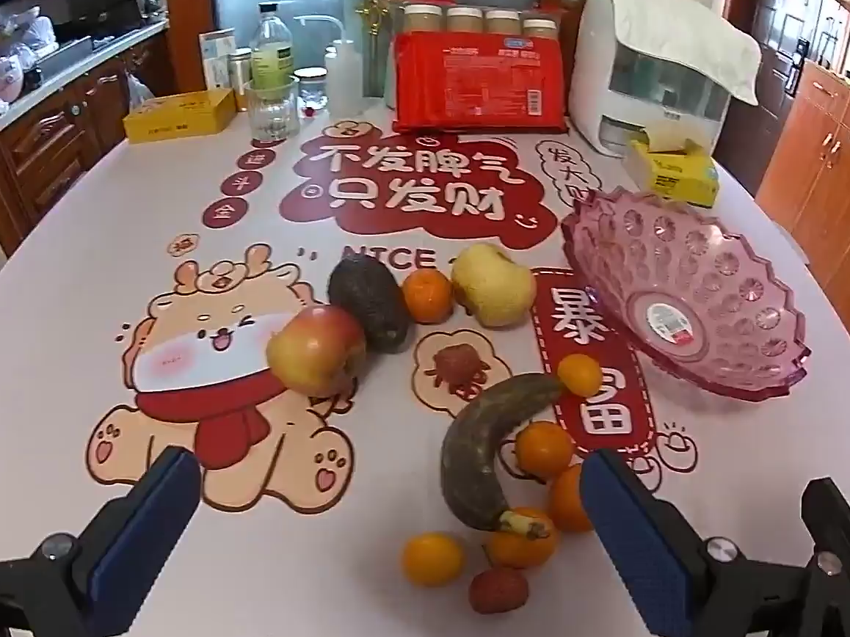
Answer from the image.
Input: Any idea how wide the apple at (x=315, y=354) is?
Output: around 66 millimetres
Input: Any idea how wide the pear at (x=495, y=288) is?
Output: around 71 millimetres
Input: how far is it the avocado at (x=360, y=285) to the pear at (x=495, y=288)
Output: around 103 millimetres
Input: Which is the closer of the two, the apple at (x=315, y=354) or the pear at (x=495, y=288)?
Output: the apple
